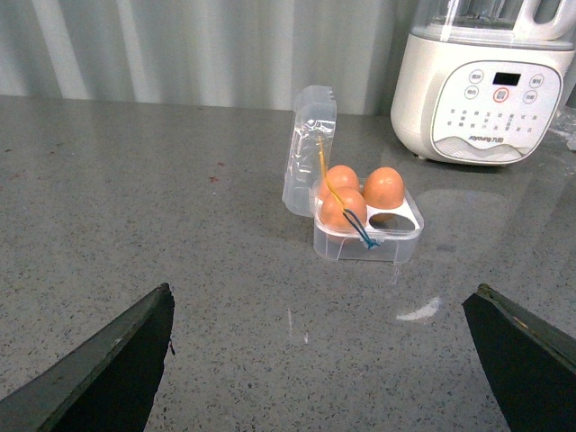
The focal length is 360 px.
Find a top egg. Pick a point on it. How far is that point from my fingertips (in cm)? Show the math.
Where the fingertips would meet: at (319, 297), depth ≈ 10.2 cm
Top egg: at (382, 193), depth ≈ 34.9 cm
Forward = object depth - fingertip depth = 34.9 - 10.2 = 24.7 cm
Right of the fingertips ≈ 8.4 cm
Down from the fingertips ≈ -4.8 cm
Total distance = √(forward² + right² + down²) = √(24.7² + 8.4² + (-4.8)²) = 26.5 cm
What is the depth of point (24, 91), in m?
0.76
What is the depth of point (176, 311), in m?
0.27
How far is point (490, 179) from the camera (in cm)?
51.4
